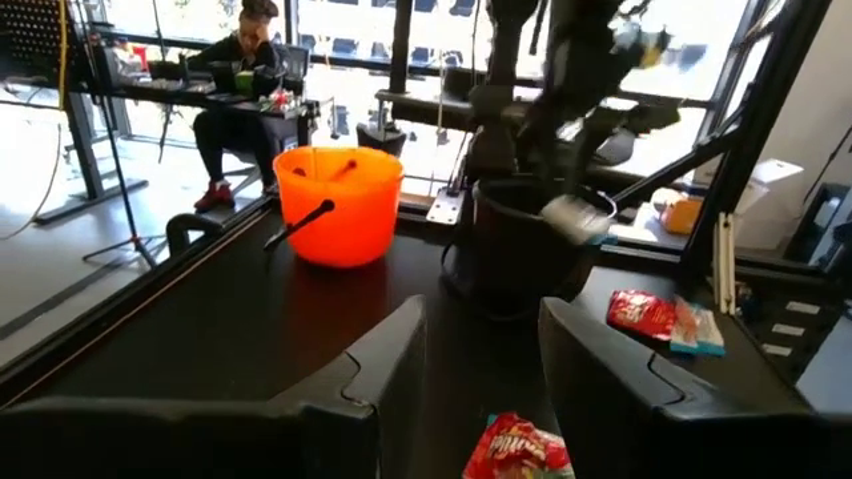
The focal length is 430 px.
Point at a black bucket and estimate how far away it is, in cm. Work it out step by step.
Pixel: (530, 265)
Edge pixels: (472, 249), (598, 245)
Span in the image = √((598 − 472)² + (249 − 245)²) = 126 px
True span ≈ 14.7 cm
Depth = focal length × true span / span in the image = 430 × 14.7 / 126 = 50.2 cm
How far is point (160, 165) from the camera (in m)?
3.180
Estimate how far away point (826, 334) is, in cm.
69.2
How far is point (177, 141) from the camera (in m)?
3.284
